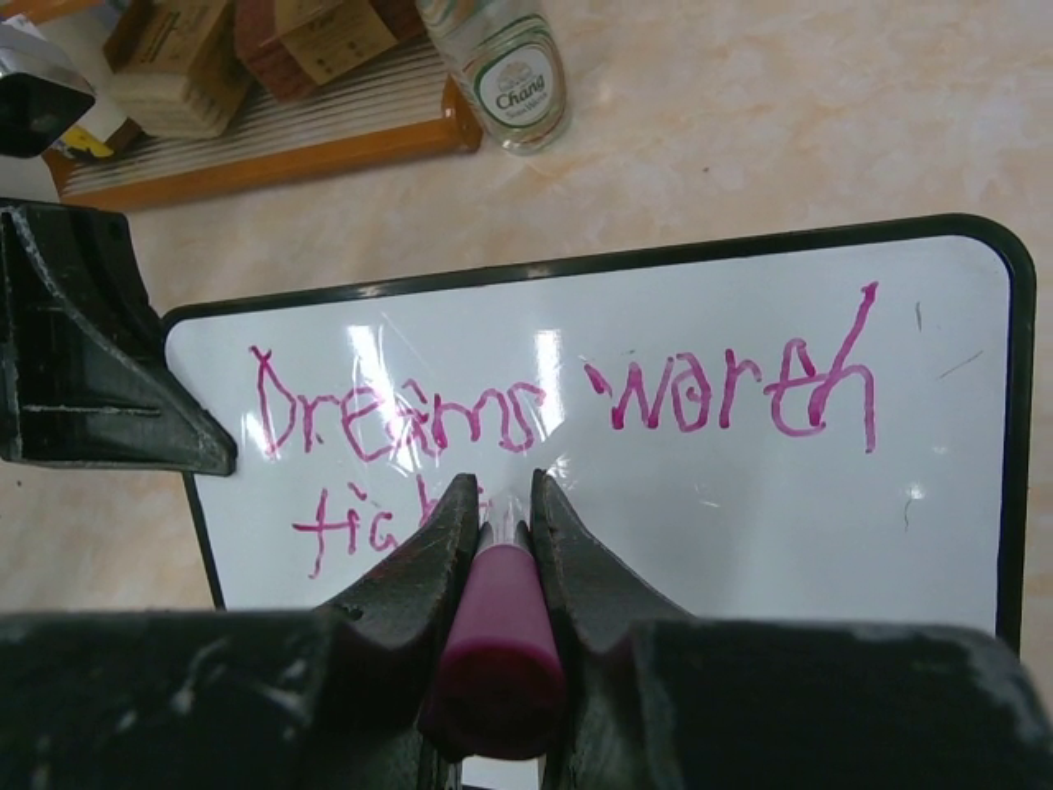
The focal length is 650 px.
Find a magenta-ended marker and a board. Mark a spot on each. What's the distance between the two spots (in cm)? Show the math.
Magenta-ended marker: at (496, 703), depth ≈ 7.2 cm
Board: at (780, 420), depth ≈ 19.1 cm
Difference across the image ≈ 8.4 cm
Depth difference = 19.1 - 7.2 = 11.9 cm
Straight-line distance = √(difference across the image² + depth difference²) = √(8.4² + 11.9²) = 14.6 cm
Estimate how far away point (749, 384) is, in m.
0.19
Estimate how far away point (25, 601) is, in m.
0.45
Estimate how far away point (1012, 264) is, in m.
0.16
